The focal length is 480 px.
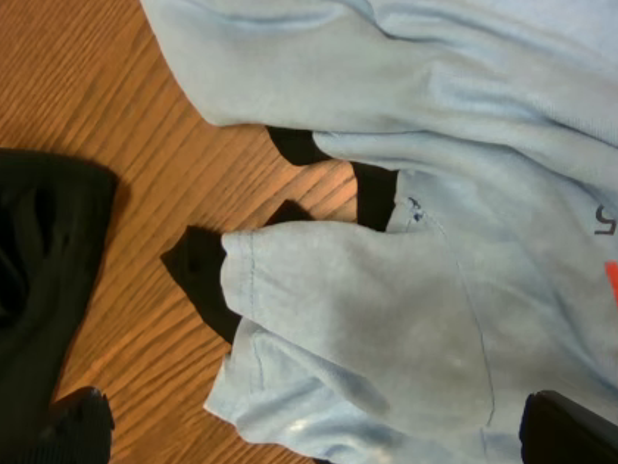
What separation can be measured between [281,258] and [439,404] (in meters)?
0.089

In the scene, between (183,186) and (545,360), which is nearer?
(545,360)

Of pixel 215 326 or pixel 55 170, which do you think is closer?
pixel 215 326

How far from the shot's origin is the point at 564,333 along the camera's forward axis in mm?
192

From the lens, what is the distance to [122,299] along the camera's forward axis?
282 millimetres

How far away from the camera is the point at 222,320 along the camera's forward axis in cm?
24.7

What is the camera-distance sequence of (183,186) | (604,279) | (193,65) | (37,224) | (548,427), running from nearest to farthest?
(548,427) → (604,279) → (193,65) → (183,186) → (37,224)

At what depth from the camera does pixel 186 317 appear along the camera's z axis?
269 mm

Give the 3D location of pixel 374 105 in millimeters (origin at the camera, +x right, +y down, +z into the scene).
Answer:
(26, -50, 189)

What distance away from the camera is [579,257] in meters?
0.184

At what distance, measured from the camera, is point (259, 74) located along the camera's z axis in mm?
215

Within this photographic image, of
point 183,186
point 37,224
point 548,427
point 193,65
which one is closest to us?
point 548,427

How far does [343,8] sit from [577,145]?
109 mm

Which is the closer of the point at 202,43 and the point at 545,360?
the point at 545,360

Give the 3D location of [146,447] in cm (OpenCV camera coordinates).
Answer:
(-9.7, 12.9, 28.4)

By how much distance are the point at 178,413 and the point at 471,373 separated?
174 mm

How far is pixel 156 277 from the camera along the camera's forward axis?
27.3cm

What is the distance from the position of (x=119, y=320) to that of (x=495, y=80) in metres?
0.237

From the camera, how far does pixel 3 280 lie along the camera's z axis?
301 mm

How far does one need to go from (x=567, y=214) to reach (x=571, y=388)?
0.230ft

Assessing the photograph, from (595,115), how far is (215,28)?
0.171 metres

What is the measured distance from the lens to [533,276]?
0.196m

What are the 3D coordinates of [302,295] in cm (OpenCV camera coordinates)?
(-0.3, 2.7, 20.7)
